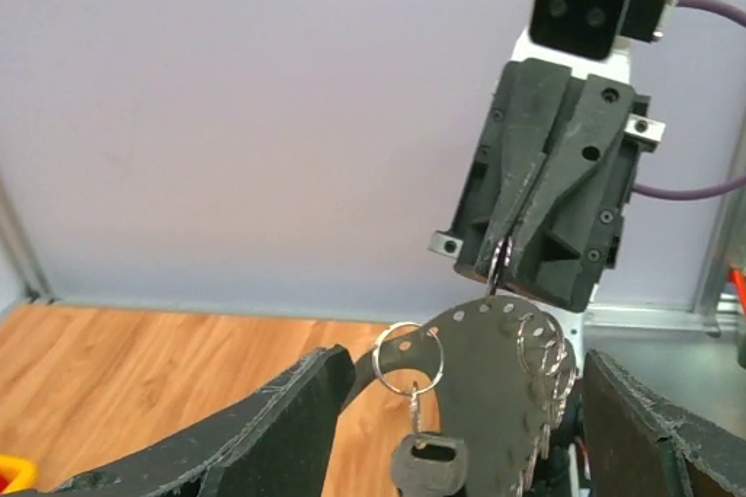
Is the silver key at (420, 478) sitting left or right of the fingertips?

The silver key at (420, 478)? left.

